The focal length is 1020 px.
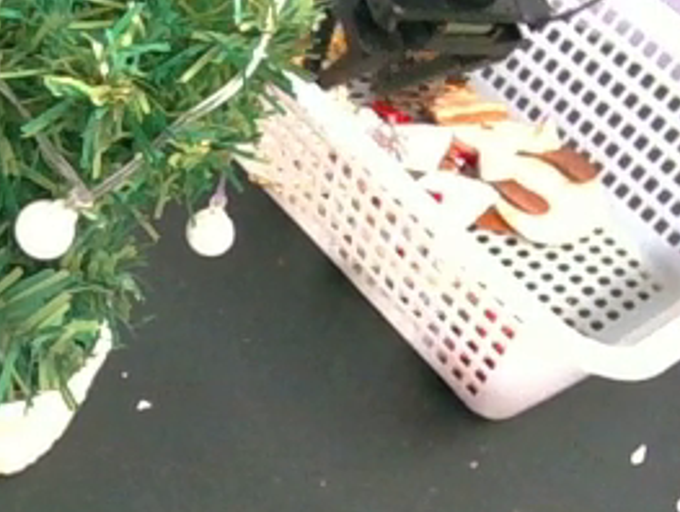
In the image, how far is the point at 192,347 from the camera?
479 millimetres

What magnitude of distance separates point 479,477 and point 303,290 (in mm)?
128

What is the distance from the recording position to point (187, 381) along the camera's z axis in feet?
1.526

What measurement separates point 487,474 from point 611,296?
15.8 cm

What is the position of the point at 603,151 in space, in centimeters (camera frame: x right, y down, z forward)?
(15.5, -6.1, 65.0)

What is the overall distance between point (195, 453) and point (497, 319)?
0.143 meters

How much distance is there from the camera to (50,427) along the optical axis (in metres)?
0.398

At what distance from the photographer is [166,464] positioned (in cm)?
43.2

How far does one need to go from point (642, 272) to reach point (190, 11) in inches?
17.21

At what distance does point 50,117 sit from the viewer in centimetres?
21.6

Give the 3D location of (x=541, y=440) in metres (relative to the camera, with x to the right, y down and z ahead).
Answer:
(0.098, 0.092, 0.516)

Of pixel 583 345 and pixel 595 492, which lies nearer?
pixel 583 345

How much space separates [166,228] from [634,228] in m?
0.285

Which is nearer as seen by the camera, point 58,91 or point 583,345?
point 58,91

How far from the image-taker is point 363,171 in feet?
1.568

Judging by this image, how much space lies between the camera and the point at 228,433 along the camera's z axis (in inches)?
17.88

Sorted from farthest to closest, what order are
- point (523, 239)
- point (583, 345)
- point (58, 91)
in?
point (523, 239)
point (583, 345)
point (58, 91)

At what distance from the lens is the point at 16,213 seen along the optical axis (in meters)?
0.262

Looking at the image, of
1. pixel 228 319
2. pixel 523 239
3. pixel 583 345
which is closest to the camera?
pixel 583 345

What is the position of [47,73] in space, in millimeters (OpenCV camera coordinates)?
(-61, -38, 212)

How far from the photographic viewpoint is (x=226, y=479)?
438 mm

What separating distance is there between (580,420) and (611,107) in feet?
0.674

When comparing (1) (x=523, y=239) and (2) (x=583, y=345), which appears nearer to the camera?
(2) (x=583, y=345)
